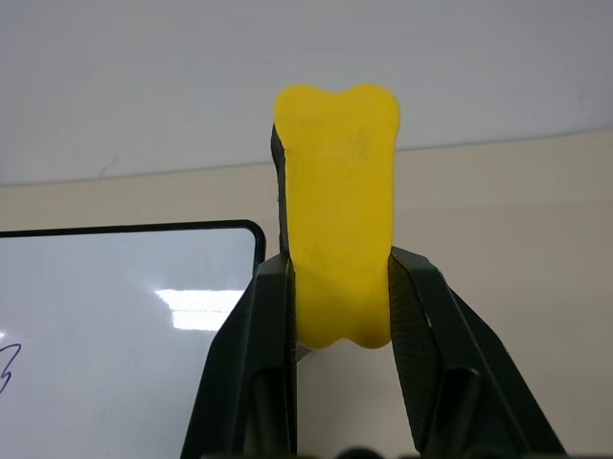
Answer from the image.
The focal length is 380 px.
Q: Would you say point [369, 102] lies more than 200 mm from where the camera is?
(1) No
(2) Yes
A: 1
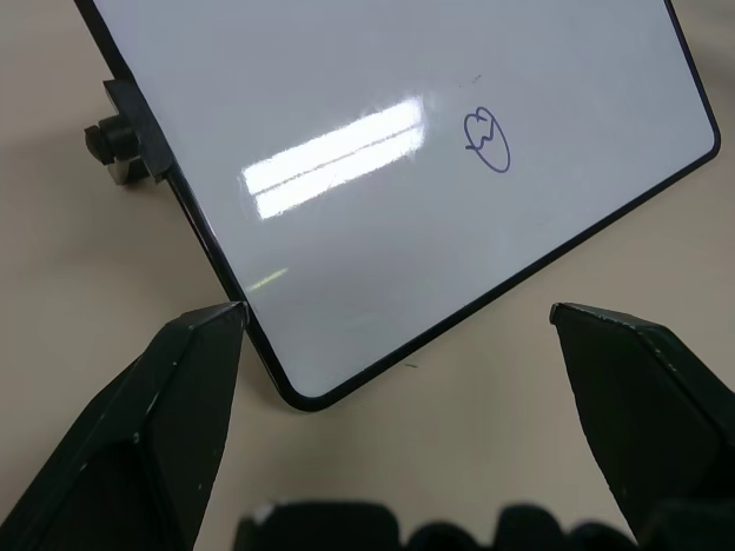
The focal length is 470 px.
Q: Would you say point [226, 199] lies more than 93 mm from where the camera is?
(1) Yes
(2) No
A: 1
